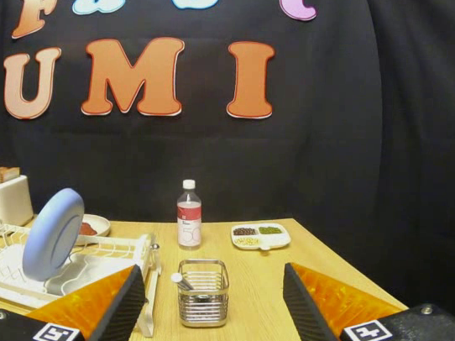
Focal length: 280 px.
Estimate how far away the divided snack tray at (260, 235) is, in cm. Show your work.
Actual size ≈ 15.1 cm
Opposite edges: (231, 236), (289, 236)
Apparent size = 289 - 231 = 58 px
Distance from the camera = focal length · actual size / apparent size = 280 · 15.1 / 58 = 72.9 cm
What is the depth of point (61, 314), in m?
0.083
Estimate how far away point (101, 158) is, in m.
0.886
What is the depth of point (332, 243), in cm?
91.5
